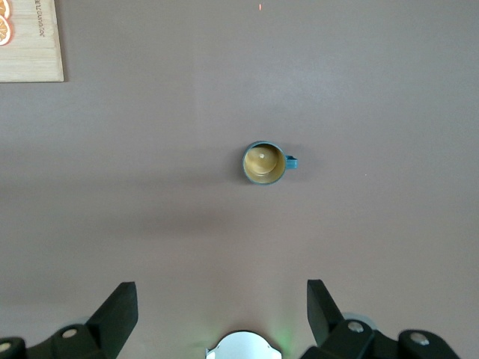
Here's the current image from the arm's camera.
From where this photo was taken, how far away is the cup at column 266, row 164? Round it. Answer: Around 64 centimetres.
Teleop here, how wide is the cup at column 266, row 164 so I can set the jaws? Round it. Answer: 10 centimetres wide.
